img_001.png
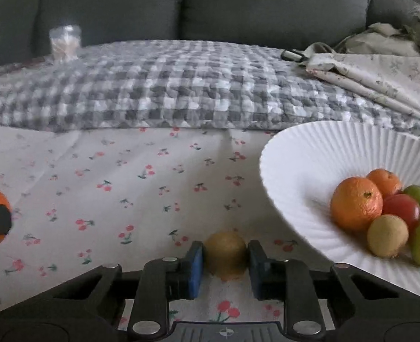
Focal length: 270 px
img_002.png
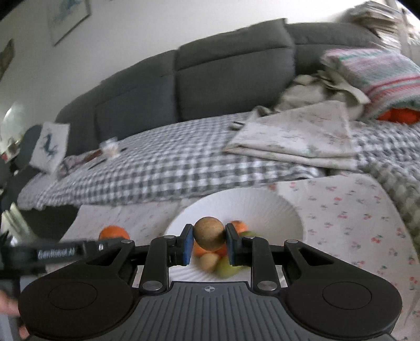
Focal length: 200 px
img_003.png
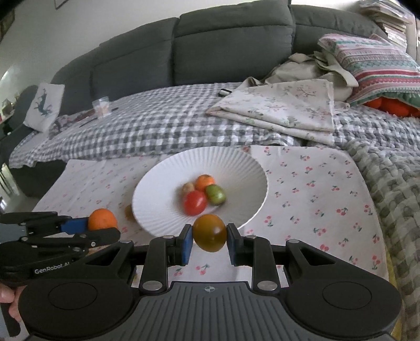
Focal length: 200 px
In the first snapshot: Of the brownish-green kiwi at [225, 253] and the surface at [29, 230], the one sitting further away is the surface at [29, 230].
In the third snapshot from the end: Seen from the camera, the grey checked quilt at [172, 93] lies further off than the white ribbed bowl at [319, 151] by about 10 centimetres.
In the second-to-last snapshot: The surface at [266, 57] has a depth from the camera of 70 centimetres.
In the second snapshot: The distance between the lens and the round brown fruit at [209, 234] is 13 centimetres.
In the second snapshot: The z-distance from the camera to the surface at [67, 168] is 86 centimetres.
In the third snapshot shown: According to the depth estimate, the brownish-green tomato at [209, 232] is 13 centimetres from the camera.
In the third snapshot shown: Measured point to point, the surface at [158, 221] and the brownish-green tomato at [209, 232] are 16 centimetres apart.
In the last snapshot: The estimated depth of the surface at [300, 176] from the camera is 32 centimetres.
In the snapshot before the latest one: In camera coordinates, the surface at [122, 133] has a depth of 101 centimetres.
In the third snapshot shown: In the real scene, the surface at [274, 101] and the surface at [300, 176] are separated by 27 centimetres, point to point.
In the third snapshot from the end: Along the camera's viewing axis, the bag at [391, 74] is 41 centimetres out.
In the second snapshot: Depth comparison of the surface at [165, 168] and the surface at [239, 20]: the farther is the surface at [239, 20].
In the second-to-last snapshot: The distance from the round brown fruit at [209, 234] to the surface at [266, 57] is 84 centimetres.
